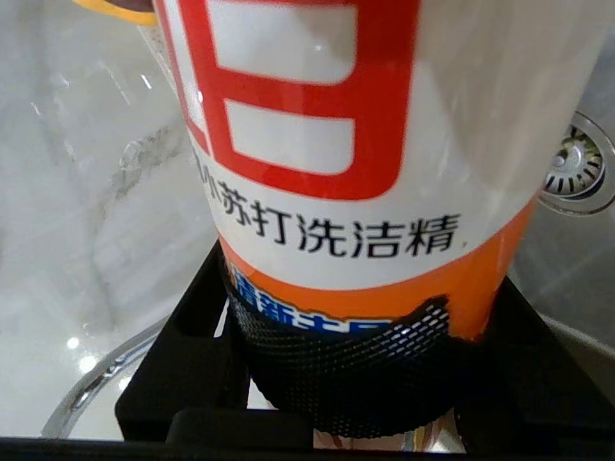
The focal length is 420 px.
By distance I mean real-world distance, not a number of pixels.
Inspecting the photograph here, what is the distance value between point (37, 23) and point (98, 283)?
0.27 metres

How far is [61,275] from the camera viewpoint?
1.504ft

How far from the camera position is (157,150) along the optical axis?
45.4 centimetres

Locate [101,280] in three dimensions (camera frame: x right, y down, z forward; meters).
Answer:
(-0.235, 0.057, 0.474)

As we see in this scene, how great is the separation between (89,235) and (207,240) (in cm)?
12.9

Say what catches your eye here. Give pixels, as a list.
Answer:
- detergent bottle [345,161]

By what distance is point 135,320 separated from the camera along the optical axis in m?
0.49

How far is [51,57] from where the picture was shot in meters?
0.41

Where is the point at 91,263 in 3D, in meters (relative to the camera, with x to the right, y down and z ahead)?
(-0.242, 0.037, 0.467)

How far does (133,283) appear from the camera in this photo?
0.48 m

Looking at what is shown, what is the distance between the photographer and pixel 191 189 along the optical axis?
0.48 metres

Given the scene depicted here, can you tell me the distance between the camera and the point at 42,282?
45.3 centimetres

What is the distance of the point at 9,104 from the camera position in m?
0.41

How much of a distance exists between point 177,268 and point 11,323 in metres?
0.18

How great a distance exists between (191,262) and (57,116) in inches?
8.10
